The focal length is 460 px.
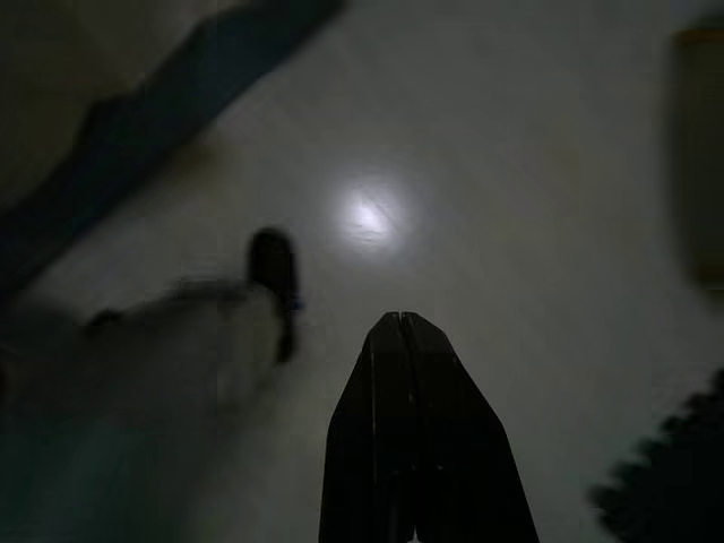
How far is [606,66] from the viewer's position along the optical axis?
34.01 inches

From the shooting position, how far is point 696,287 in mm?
881

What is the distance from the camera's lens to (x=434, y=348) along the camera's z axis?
0.09 m

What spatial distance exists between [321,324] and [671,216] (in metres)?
0.71

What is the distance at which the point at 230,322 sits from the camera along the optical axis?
25.7 centimetres

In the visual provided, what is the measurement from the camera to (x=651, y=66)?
2.870 feet

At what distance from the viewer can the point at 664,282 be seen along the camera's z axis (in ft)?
2.86

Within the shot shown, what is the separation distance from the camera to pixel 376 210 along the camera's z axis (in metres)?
0.68

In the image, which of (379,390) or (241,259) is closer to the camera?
(379,390)

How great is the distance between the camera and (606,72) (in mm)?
864

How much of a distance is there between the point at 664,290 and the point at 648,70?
421 millimetres

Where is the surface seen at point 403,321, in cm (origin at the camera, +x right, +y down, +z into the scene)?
(0.9, 1.2, 9.9)

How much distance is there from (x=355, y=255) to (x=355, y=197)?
84mm

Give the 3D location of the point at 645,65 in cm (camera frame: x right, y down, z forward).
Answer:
(54.1, -38.5, 87.4)

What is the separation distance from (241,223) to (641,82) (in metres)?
0.80

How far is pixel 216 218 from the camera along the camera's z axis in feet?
2.13

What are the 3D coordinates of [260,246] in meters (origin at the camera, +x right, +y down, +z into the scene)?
(-0.142, -0.028, 0.643)

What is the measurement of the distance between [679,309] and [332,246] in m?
0.69

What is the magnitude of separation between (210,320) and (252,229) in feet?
1.40
